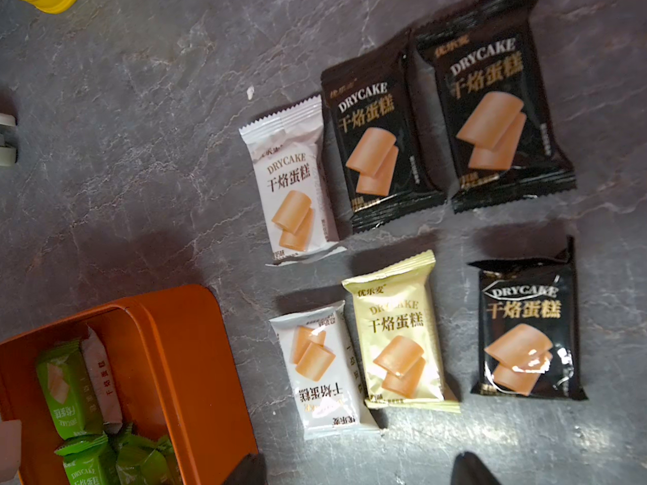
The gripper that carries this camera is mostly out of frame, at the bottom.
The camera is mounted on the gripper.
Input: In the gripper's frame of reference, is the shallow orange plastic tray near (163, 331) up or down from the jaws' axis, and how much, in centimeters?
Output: Down 3.4 centimeters
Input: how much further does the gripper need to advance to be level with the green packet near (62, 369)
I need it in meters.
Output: 0.154 meters
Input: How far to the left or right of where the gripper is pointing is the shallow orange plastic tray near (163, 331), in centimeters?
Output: Left 12.2 centimeters
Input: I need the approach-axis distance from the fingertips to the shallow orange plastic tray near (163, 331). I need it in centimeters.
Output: 11.6 centimeters
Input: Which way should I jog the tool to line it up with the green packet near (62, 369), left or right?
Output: Left
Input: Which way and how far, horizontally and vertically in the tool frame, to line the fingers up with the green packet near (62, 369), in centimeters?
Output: Left 23.9 centimeters / down 9.4 centimeters
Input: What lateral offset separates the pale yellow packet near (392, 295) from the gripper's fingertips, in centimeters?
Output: Right 2.0 centimeters
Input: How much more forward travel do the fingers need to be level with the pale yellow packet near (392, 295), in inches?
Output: 4.1 inches
